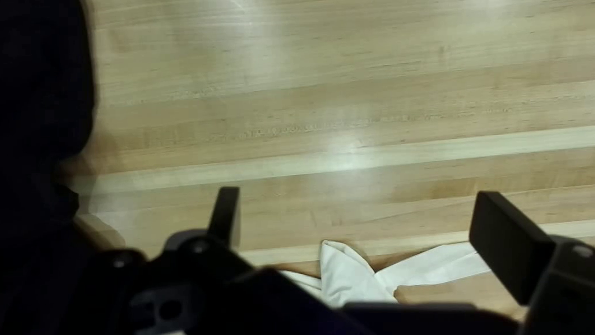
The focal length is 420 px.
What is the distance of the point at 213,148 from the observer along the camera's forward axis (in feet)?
1.545

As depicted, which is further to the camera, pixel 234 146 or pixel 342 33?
pixel 234 146

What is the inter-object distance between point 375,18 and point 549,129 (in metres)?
0.238

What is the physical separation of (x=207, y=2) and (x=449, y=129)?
286 millimetres

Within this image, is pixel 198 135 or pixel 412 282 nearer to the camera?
pixel 198 135

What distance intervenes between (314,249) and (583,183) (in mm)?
330

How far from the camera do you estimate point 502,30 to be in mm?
419

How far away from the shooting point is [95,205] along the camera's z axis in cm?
50.3

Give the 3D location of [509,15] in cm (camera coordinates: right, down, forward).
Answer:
(20.2, -14.5, 41.2)

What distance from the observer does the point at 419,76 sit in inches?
17.25

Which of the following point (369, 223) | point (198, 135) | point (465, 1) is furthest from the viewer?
point (369, 223)

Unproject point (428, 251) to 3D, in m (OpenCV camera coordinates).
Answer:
(0.167, 0.107, 0.550)

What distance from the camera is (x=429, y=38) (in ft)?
1.375

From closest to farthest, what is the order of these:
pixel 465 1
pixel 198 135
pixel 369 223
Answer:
pixel 465 1 < pixel 198 135 < pixel 369 223

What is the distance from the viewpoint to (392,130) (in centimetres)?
46.9

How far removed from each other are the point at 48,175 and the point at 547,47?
1.671 feet

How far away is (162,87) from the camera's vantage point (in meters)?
0.432

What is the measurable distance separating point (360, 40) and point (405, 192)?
0.633 feet

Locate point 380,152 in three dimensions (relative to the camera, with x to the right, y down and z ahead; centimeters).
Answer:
(9.4, -1.7, 48.2)

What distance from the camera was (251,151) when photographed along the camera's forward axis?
0.475 metres

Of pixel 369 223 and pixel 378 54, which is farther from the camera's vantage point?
pixel 369 223

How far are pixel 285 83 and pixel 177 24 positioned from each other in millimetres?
120

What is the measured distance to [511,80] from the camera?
17.53 inches
